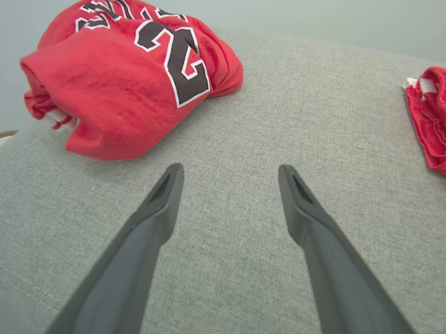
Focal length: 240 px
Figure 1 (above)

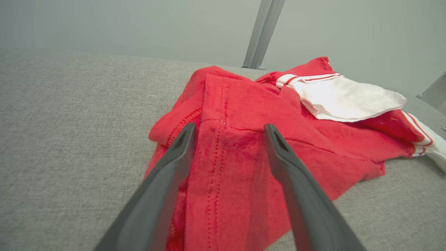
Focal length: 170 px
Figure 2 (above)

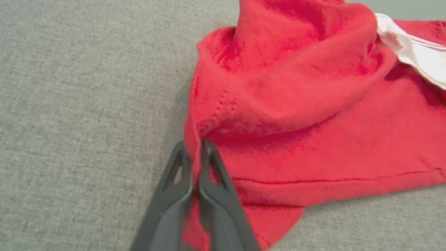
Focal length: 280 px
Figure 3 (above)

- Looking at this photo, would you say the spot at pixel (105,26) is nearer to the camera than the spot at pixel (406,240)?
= Nope
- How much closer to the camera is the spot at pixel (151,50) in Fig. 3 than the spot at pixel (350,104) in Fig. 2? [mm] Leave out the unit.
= 31
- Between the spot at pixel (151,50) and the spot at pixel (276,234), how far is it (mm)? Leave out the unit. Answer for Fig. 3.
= 130
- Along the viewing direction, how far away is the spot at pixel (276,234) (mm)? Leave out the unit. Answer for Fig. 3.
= 125
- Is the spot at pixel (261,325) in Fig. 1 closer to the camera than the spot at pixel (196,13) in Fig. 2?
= Yep
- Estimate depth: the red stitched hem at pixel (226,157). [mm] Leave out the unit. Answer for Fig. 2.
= 104
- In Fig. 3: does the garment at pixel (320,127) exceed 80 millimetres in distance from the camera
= Yep
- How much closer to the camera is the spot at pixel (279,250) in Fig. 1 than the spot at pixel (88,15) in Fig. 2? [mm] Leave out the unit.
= 285
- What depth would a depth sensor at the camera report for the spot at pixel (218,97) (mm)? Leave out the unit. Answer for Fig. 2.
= 117
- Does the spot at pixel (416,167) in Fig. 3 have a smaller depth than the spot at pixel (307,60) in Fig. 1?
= Yep
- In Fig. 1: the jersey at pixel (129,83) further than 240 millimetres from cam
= Nope
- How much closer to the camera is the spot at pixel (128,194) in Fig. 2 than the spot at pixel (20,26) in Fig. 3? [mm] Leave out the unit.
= 38
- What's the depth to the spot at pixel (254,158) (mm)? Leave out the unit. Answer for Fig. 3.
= 140
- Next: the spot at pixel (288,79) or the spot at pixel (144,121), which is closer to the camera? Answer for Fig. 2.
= spot at pixel (144,121)
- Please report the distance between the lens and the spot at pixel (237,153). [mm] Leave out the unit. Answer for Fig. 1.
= 202
